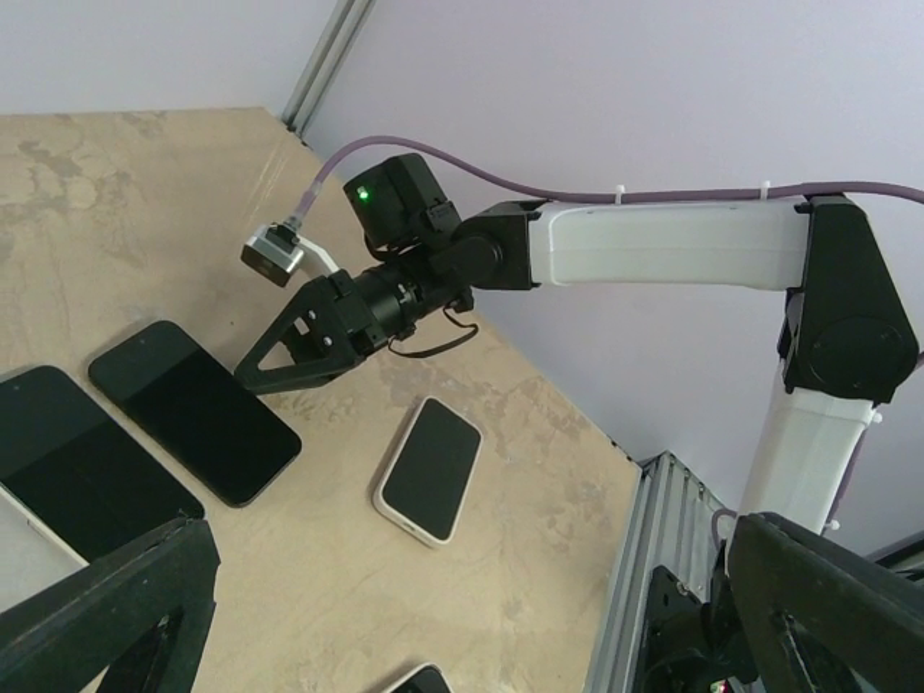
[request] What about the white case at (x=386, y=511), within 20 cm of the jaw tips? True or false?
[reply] False
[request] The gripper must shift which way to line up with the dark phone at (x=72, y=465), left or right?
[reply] Left
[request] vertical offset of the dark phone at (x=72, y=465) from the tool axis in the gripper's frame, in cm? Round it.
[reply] 14 cm down
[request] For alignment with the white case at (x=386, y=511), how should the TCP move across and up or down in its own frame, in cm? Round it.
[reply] 7 cm left / 24 cm down
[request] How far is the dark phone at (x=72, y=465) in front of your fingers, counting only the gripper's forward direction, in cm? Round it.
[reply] Around 20 cm
